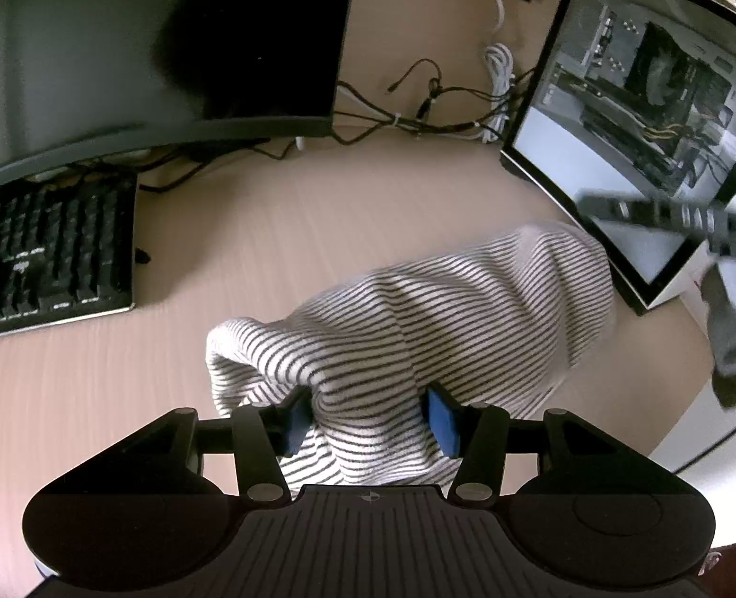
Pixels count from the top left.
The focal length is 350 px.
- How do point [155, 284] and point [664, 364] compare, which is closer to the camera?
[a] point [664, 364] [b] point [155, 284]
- [b]
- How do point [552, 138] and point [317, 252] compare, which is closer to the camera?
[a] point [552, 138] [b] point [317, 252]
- [b]
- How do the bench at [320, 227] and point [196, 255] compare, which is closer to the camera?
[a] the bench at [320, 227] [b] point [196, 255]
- [b]
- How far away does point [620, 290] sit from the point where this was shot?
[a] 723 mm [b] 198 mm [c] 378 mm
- [c]
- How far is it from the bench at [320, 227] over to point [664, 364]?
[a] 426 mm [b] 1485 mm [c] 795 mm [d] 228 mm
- [a]
